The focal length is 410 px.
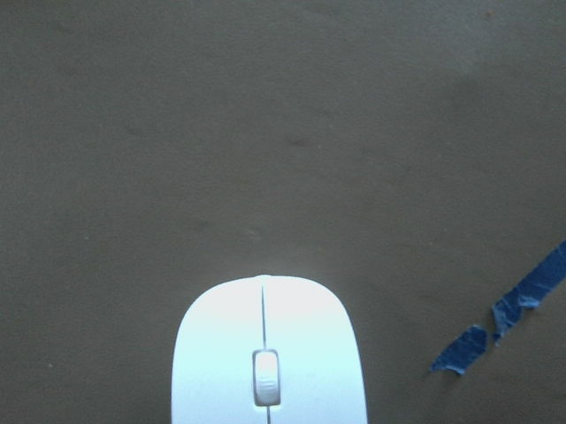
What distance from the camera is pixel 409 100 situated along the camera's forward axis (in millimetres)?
138

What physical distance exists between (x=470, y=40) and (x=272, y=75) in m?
0.067

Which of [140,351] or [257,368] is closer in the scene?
[257,368]

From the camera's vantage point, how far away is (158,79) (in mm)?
137

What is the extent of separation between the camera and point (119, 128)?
13.8cm

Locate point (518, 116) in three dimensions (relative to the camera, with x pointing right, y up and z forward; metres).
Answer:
(0.079, 0.033, 0.139)

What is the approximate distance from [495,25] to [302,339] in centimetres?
12.1

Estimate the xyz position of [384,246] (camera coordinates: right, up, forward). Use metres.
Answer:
(0.034, -0.011, 0.140)

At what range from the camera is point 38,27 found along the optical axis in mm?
136

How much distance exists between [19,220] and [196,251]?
6.1 centimetres

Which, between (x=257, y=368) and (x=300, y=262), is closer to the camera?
(x=257, y=368)

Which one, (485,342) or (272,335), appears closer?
(272,335)

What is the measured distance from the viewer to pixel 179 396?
0.118m

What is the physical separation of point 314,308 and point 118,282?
67mm

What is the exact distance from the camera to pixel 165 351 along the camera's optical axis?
14.1cm

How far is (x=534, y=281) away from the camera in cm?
14.1

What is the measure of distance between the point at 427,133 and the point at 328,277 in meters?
0.059

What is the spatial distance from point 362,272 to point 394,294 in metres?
0.014

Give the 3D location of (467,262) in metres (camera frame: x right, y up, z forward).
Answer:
(0.063, -0.017, 0.141)

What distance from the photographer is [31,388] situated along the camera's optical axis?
0.141 m

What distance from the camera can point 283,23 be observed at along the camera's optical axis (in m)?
0.137
